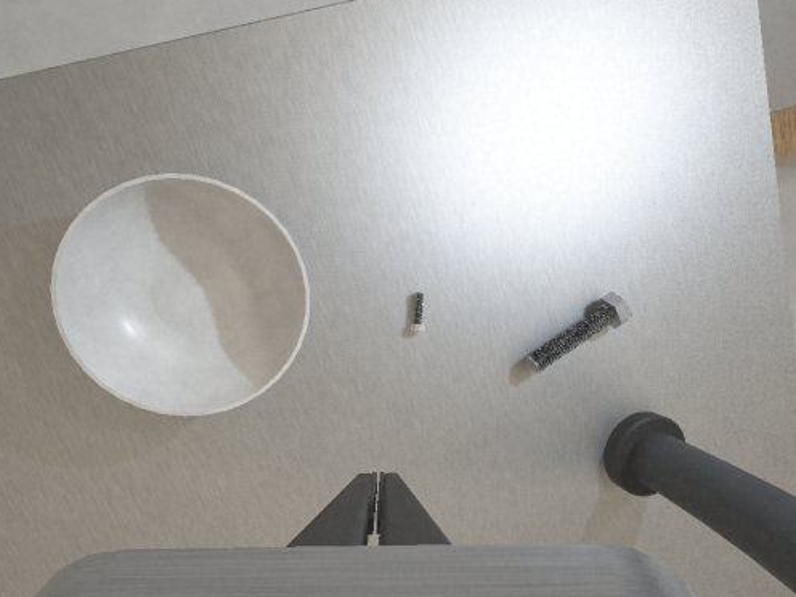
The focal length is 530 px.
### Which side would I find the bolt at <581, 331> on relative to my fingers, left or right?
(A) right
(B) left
A

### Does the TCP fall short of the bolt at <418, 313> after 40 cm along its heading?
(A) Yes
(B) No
B

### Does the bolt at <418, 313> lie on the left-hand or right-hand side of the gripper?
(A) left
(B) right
B

